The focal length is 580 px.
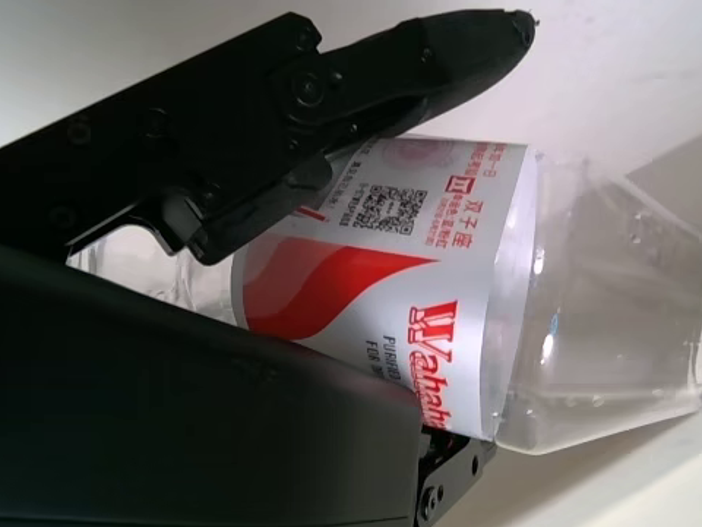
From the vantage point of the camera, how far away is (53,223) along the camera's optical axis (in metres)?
0.069

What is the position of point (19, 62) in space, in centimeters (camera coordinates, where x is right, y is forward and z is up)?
(-10.4, 18.3, 6.3)

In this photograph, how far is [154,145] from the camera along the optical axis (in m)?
0.074

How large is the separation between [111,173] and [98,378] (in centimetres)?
2.7

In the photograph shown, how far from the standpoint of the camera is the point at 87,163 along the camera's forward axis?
0.232ft

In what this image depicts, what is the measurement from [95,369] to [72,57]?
0.168 metres

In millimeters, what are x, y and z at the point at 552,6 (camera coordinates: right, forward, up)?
(100, 275, 128)

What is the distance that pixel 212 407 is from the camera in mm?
64

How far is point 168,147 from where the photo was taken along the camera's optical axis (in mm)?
74

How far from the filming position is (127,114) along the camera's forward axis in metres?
0.073

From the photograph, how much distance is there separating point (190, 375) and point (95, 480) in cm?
1.3

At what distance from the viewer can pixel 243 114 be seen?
0.078 meters

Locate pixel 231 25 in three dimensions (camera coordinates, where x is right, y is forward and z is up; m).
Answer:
(-0.043, 0.205, 0.085)

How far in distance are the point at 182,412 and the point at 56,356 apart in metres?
0.014

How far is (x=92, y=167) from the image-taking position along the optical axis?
0.071 m

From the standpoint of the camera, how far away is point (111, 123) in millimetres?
72
